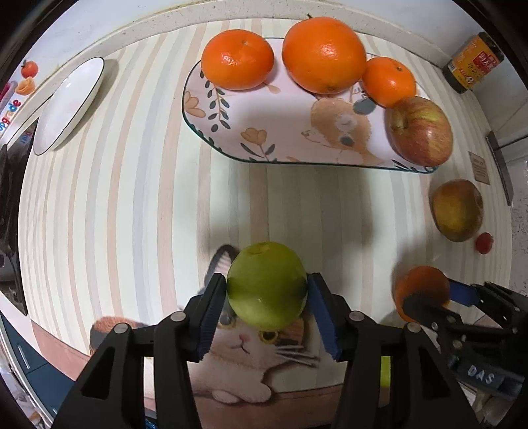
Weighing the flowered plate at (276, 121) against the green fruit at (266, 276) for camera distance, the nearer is the green fruit.
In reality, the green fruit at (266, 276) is 4.5 centimeters wide.
